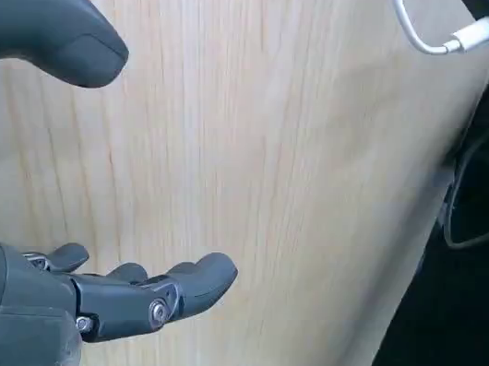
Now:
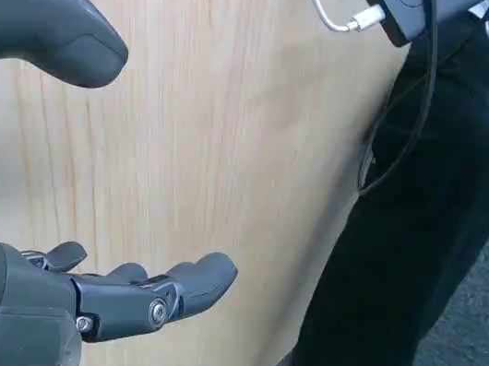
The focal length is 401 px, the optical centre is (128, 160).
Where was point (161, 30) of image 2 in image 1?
[202, 58]
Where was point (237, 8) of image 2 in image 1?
[296, 27]
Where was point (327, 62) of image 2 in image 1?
[401, 83]
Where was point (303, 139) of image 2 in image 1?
[370, 173]
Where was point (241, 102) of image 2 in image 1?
[298, 136]
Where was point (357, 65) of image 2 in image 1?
[437, 85]
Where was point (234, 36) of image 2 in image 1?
[292, 60]
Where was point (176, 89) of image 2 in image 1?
[220, 126]
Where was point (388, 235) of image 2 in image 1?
[481, 289]
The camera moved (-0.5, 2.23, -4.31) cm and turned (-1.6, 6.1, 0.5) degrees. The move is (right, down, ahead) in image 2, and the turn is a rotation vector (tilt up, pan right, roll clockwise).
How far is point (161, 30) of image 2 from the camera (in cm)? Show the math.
Same point in image 1: (202, 58)
Lens distortion: small
With the camera's turn undone = (202, 58) rotated by (1.6, -6.1, -0.5) degrees = (158, 47)
Parallax in y = 47 - 30 = 17 px
Pixels from centre = 47 - 160 = -113 px
Depth = (focal length * move down - pixels from centre * move ahead) / parallax = (401 * 2.23 - (-113) * (-4.31)) / 17 = (894.23 - 487.03) / 17 = 407.2 / 17 = 24.0 cm
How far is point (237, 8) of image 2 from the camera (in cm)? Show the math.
Same point in image 1: (296, 27)
Lens distortion: small
With the camera's turn undone = (296, 27) rotated by (1.6, -6.1, -0.5) degrees = (248, 18)
Parallax in x = 248 - 237 = 11 px
Pixels from centre = 248 - 128 = 120 px
Depth = (focal length * move right - pixels from centre * move ahead) / parallax = (401 * (-0.5) - 120 * (-4.31)) / 11 = (-200.5 - (-517.2)) / 11 = 316.7 / 11 = 28.8 cm
